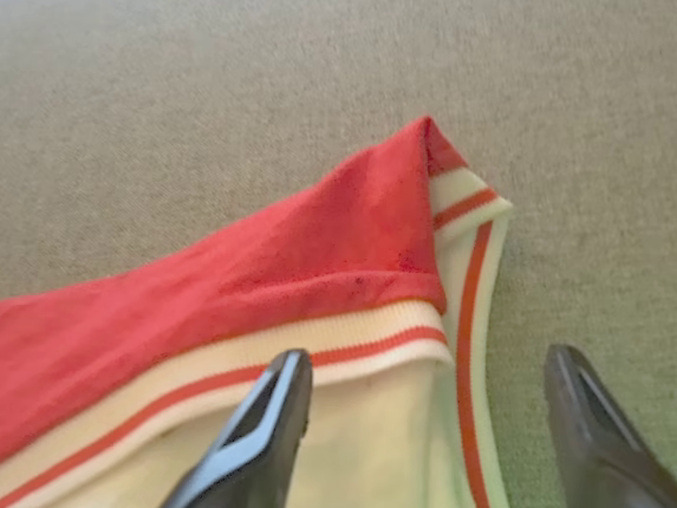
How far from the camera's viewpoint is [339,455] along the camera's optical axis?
0.115 meters

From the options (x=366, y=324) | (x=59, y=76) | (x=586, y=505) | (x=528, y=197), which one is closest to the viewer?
(x=586, y=505)

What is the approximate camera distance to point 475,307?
14.0 cm

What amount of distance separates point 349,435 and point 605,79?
0.434 ft

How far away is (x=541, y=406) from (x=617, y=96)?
9.7 centimetres

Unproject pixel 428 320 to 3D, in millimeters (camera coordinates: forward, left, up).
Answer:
(119, -19, -14)

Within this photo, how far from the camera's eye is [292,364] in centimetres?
10.1

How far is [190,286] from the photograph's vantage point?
0.467 feet

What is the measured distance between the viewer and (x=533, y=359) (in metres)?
0.137

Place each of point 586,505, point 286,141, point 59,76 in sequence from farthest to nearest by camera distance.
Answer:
point 59,76 → point 286,141 → point 586,505

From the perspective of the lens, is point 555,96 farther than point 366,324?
Yes

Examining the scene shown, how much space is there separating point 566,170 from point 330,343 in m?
0.086

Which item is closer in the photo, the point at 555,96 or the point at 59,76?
the point at 555,96

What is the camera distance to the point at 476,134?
17.6 centimetres

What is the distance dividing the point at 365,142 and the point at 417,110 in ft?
0.066

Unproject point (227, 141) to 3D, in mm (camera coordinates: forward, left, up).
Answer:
(211, 38, 39)

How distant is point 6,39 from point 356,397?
289 mm

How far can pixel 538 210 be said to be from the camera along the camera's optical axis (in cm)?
15.5

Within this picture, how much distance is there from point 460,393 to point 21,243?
164 mm

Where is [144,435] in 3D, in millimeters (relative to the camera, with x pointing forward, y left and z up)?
(123, 38, -37)

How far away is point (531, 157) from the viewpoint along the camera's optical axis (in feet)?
0.541

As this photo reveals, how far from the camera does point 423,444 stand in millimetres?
112

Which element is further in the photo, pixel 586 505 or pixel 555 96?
pixel 555 96
